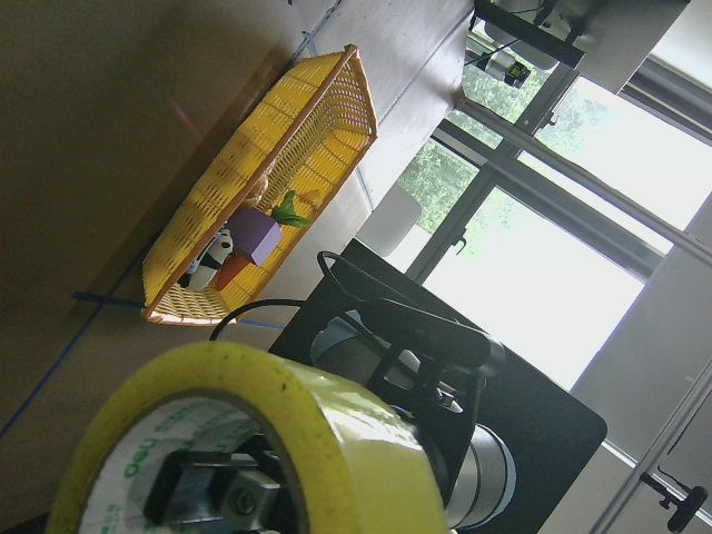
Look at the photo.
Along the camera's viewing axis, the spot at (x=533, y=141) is 1355 mm out.
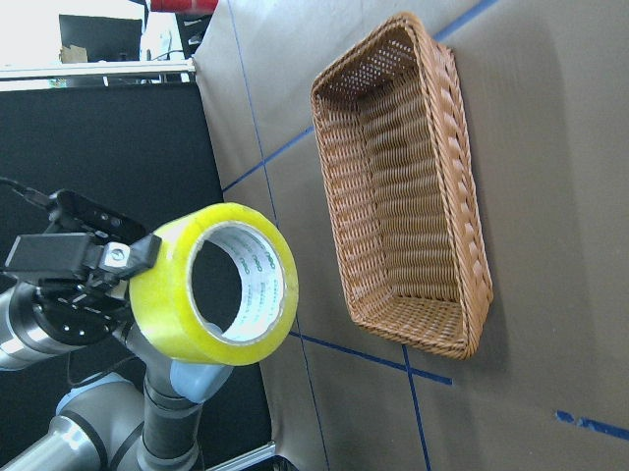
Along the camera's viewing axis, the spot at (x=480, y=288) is 469 mm out.
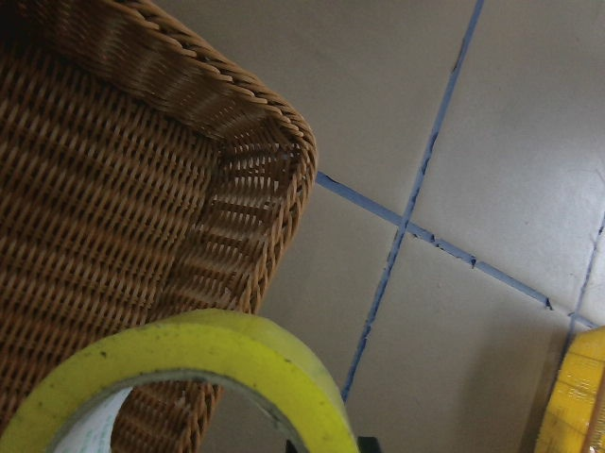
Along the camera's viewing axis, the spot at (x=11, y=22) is 232 mm out.
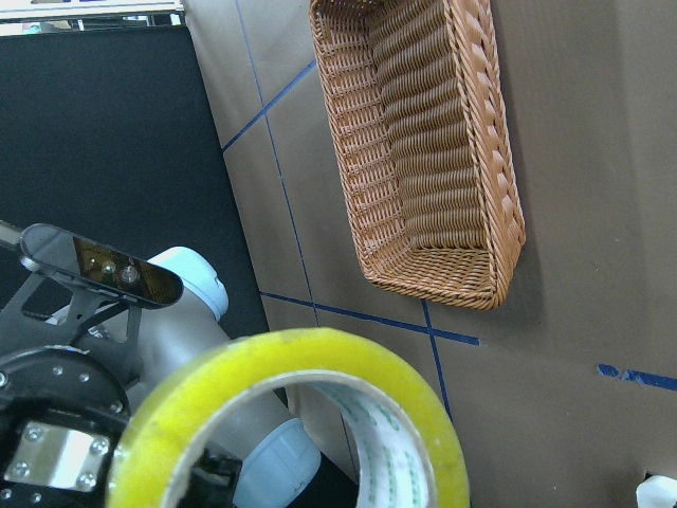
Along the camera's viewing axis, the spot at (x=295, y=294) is 1095 mm out.
